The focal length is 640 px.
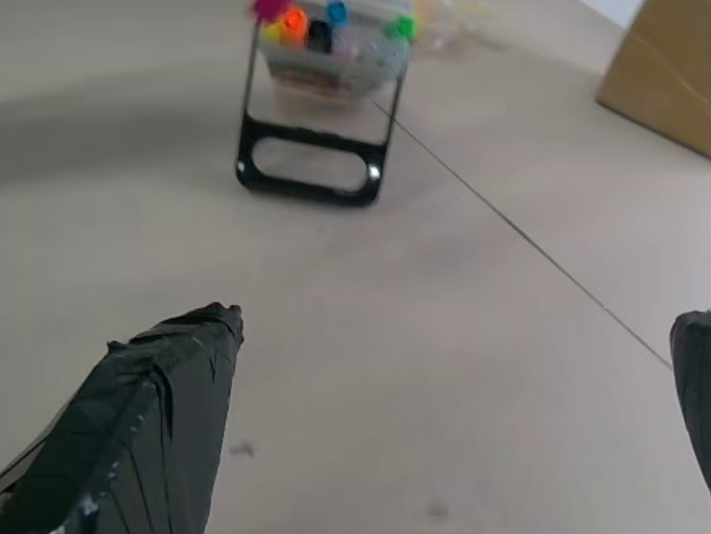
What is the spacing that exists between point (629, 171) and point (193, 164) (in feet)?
0.970

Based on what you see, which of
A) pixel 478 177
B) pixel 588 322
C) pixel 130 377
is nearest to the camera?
pixel 130 377

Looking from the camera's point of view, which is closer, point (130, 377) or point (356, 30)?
point (130, 377)

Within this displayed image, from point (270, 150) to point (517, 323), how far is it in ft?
0.530

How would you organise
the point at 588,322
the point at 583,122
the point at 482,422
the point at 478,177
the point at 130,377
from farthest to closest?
the point at 583,122 > the point at 478,177 > the point at 588,322 > the point at 482,422 > the point at 130,377

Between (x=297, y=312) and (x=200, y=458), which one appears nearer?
(x=200, y=458)

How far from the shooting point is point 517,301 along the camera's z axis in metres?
0.320

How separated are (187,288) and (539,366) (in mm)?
162

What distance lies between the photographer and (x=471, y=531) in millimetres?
227

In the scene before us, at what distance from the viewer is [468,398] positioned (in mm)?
269

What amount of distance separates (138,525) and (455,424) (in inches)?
8.13

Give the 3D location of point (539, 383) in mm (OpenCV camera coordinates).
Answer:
(83, 53, 283)

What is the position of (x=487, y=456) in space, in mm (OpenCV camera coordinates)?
(52, 75, 250)

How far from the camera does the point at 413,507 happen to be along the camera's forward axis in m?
0.229

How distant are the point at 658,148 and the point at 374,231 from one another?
272 millimetres

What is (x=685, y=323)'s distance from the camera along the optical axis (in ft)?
0.315

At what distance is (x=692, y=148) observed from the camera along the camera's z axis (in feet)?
1.595

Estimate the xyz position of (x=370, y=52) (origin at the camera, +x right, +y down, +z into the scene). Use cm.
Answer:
(0.8, -10.1, 30.5)

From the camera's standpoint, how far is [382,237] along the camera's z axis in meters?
0.334

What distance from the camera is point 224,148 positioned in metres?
0.360

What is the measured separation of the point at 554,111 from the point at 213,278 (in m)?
0.315

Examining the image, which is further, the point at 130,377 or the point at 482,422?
the point at 482,422

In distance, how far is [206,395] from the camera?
0.086m
